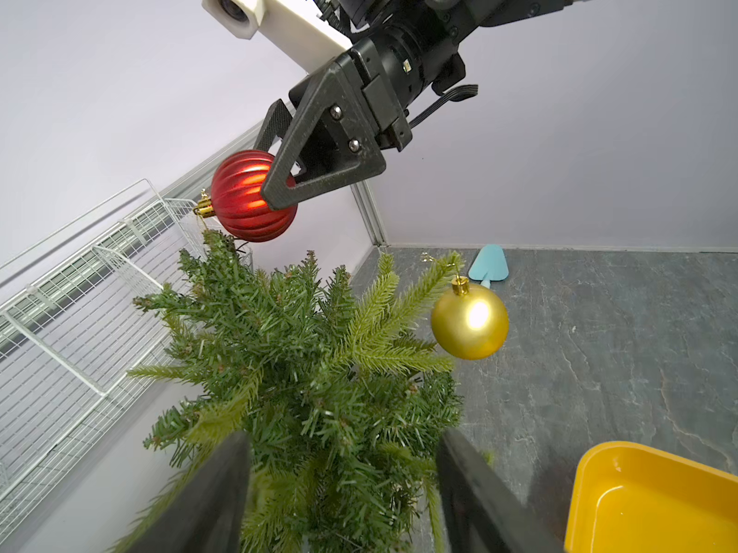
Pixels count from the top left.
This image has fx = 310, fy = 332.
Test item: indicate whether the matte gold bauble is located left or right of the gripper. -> Right for the matte gold bauble.
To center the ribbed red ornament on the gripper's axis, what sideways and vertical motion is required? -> 5.5 cm to the left and 3.3 cm up should do it.
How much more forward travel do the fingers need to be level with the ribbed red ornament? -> About 12.1 cm.
